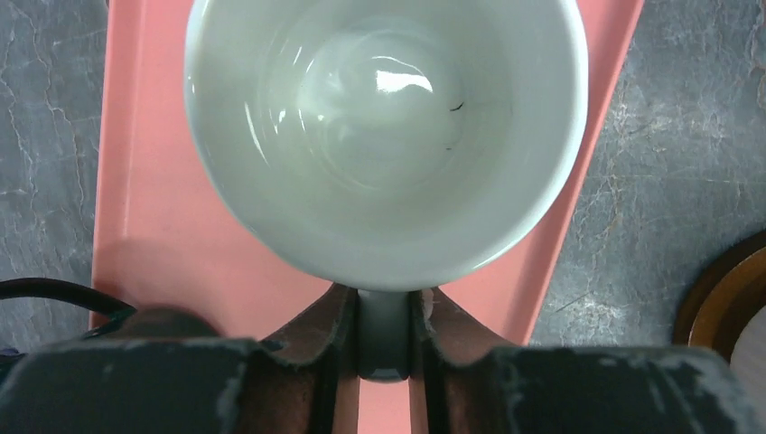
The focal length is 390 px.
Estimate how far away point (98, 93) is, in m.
0.201
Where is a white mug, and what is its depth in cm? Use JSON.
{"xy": [387, 113], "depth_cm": 12.1}
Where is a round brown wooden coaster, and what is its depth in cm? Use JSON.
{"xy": [724, 300], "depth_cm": 15.9}
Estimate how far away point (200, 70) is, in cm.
8.6
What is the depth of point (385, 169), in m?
0.123
